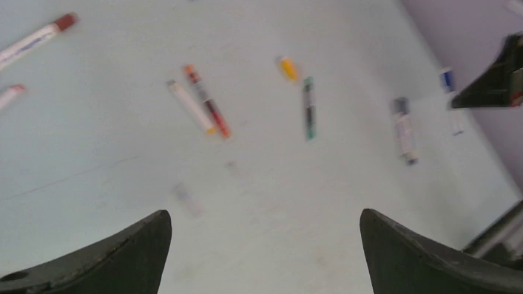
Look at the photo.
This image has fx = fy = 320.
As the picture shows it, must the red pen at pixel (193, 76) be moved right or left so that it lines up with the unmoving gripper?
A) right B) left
A
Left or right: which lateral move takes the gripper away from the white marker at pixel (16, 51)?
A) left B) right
B
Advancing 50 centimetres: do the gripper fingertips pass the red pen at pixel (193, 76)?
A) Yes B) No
A
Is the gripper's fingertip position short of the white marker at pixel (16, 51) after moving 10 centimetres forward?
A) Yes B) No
A
